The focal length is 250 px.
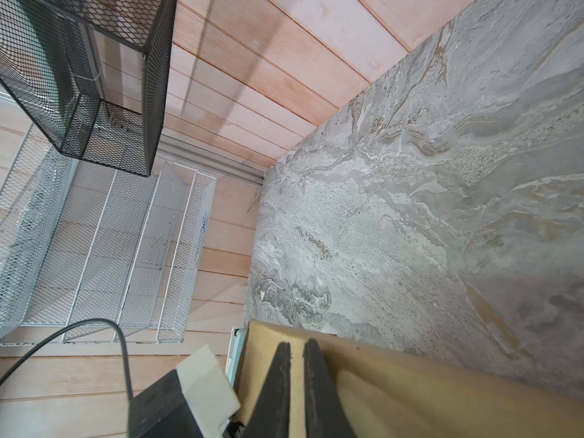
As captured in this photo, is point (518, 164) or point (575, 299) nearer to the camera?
point (575, 299)

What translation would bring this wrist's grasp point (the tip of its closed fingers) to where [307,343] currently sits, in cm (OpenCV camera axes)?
(0.5, -0.6, -0.4)

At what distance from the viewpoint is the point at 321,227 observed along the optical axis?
0.384 metres

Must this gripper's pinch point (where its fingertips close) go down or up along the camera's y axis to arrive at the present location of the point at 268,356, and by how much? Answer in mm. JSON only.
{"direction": "down", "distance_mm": 18}

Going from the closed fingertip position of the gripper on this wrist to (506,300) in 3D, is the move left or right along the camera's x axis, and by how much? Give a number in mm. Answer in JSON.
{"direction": "right", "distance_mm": 149}

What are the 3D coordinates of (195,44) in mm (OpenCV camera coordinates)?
(-141, -240, 357)

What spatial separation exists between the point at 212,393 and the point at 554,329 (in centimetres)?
20.1

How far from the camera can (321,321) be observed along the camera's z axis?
337 mm

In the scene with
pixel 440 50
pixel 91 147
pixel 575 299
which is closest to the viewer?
pixel 575 299

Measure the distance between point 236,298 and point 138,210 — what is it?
0.314m

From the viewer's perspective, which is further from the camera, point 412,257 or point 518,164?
point 412,257

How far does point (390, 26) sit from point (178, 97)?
1.264ft

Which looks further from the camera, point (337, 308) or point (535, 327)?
point (337, 308)

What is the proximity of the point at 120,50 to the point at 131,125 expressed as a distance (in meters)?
0.113

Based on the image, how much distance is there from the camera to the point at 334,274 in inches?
13.11

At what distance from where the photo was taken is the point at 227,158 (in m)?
0.673

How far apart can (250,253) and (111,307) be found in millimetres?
323

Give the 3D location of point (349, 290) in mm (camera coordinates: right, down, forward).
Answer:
(71, 82, 303)

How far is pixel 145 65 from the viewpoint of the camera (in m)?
0.189

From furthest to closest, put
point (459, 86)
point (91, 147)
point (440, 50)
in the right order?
point (91, 147)
point (440, 50)
point (459, 86)

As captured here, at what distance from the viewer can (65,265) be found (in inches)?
19.55

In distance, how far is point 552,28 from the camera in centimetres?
17.7

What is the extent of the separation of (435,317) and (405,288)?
35 mm

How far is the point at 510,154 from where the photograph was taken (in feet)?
0.604

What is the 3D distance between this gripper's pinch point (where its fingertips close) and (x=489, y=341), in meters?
0.163

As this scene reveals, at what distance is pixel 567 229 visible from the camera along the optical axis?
0.493 ft

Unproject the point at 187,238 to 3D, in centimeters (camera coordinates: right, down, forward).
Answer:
(-21.1, 3.7, 50.2)
